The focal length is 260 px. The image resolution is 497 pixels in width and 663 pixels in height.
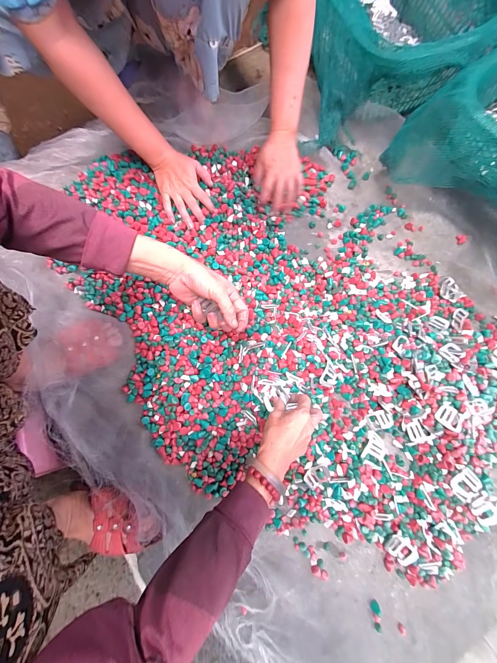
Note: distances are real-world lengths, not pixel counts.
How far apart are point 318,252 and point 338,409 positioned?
0.33m

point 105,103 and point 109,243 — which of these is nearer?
point 109,243

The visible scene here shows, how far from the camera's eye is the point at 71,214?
0.30 meters

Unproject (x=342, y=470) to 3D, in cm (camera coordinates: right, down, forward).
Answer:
(16.1, 23.9, 45.4)

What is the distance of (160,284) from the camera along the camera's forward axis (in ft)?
1.72

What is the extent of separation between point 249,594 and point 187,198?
27.29 inches

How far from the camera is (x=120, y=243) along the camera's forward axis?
0.33 m

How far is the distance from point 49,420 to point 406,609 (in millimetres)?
650

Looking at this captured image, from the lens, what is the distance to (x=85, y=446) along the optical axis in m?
0.45

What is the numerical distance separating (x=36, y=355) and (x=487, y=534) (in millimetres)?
790

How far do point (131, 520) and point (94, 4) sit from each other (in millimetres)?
790

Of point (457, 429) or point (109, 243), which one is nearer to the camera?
point (109, 243)

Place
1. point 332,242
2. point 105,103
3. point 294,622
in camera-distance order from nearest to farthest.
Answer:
1. point 294,622
2. point 105,103
3. point 332,242

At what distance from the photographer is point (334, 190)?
24.10 inches

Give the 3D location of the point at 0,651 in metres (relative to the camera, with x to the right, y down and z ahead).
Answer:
(-0.141, 0.183, 0.151)

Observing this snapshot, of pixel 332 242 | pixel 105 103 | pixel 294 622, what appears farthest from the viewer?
pixel 332 242

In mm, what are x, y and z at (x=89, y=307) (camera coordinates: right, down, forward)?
(-319, -49, 532)

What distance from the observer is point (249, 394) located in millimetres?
473

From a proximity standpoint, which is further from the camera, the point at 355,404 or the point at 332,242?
the point at 332,242

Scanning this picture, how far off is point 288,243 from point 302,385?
1.008 ft

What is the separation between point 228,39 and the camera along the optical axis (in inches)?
17.02

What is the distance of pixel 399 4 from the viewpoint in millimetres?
730

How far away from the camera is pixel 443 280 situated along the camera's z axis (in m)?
0.55
